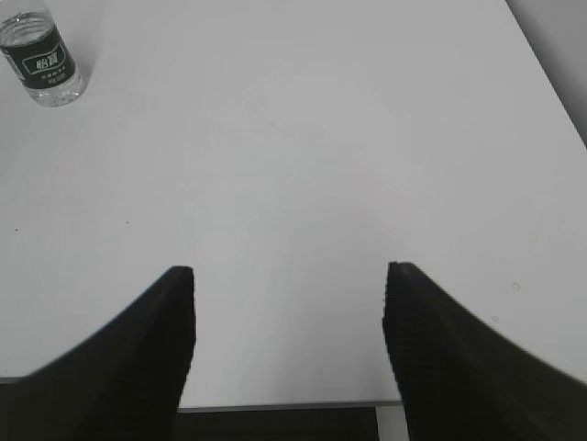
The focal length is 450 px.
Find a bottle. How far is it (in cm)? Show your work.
Position in the image: (35, 50)
Edge pixels: (9, 64), (61, 38)
Size in pixels = √((61 - 9)² + (64 - 38)²) = 58 px
True size ≈ 5.3 cm
Distance = focal length · true size / size in pixels = 450 · 5.3 / 58 = 41.1 cm
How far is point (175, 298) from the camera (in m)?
0.101
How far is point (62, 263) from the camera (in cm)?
38.0
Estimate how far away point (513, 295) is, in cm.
36.9
